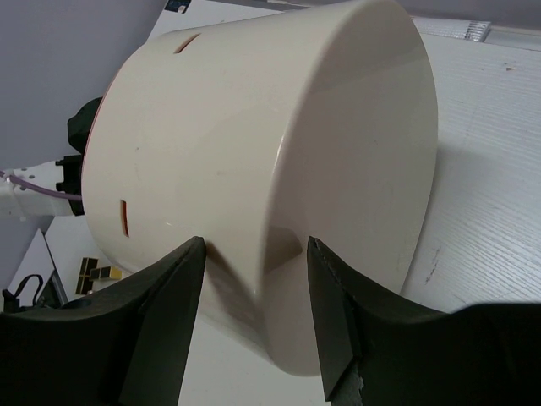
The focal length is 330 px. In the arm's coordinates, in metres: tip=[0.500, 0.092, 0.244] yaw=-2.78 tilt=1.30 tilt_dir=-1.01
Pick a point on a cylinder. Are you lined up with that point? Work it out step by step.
Cylinder: pixel (254, 135)
Where the gripper would land, going straight down: (256, 244)
Offset right in the picture ≈ 0.017 m
Offset up in the picture ≈ 0.037 m
Picture right, in the arm's axes = (cos(yaw), sin(yaw)) = (cos(-2.78), sin(-2.78)) = (-0.935, -0.354)
Picture up, in the arm's axes = (-sin(yaw), cos(yaw)) = (0.354, -0.935)
Move = offset right × picture right + offset up × picture up = 0.017 × (-0.935, -0.354) + 0.037 × (0.354, -0.935) = (-0.003, -0.041) m
Target = tip + move = (0.500, 0.092) + (-0.003, -0.041) = (0.497, 0.051) m
Length of the move = √((-0.003)² + (-0.041)²) = 0.041 m
Lined up (within 0.02 m)? 0.041 ≥ 0.02, so no
